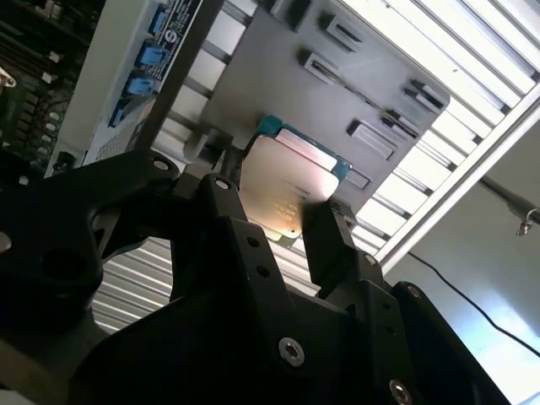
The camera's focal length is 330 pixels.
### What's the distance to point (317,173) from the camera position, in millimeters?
140mm.

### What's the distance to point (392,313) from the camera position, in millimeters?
90mm.

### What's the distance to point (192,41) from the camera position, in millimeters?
305mm.

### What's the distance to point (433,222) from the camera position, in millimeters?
433mm.

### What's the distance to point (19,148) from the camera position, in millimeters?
339mm.

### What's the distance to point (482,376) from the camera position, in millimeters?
86mm.

